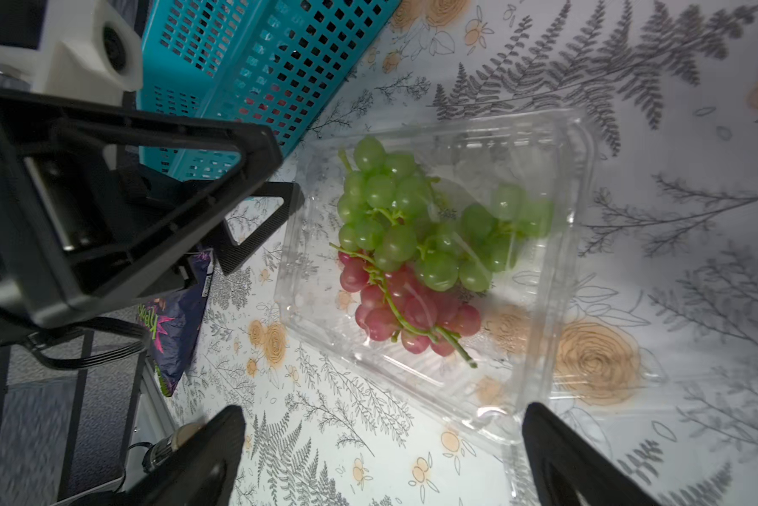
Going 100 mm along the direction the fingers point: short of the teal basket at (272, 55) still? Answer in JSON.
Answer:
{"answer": true}
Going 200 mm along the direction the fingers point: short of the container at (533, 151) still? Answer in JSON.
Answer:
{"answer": false}
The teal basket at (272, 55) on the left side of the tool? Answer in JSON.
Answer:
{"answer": true}
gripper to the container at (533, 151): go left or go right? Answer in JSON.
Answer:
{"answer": "right"}
